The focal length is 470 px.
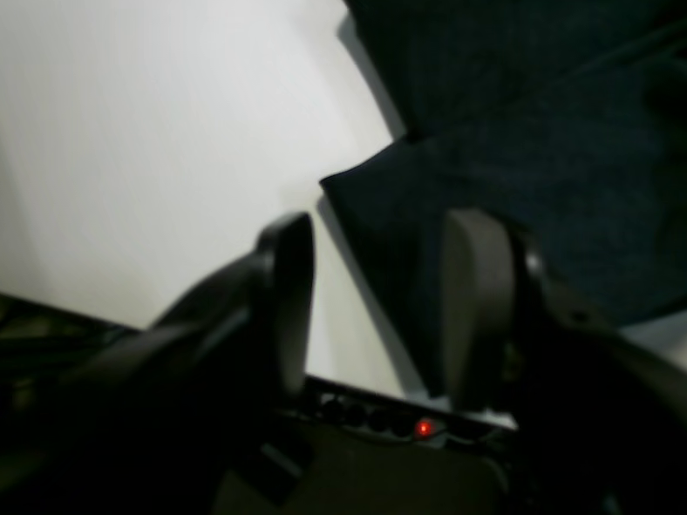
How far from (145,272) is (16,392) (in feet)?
3.196

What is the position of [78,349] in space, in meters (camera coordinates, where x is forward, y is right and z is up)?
(0.865, -0.460, -0.163)

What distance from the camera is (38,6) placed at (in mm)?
227

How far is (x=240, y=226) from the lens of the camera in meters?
0.195

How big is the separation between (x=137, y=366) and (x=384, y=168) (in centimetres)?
12.5

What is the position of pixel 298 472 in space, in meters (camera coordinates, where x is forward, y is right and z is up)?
(0.861, -0.080, -0.393)

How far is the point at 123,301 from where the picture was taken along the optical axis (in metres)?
0.198

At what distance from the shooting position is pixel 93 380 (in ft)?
0.214

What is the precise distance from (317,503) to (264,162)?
849mm

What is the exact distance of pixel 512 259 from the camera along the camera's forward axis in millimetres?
90

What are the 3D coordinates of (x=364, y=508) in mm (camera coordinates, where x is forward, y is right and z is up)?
(869, 41, -470)

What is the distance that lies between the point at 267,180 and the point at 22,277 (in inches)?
4.34

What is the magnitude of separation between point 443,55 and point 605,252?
92 millimetres

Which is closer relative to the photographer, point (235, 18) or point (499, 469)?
point (235, 18)

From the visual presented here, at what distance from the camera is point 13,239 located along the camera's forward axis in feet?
0.692

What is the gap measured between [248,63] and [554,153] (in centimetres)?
13.1

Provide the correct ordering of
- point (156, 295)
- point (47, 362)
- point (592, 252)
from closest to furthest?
1. point (592, 252)
2. point (156, 295)
3. point (47, 362)

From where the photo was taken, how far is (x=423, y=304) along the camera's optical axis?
0.166 m

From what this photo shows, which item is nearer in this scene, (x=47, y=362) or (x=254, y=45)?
(x=254, y=45)

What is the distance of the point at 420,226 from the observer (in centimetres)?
16.8

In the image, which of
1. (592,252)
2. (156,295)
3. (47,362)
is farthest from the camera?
(47,362)

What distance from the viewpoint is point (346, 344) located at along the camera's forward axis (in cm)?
18.0
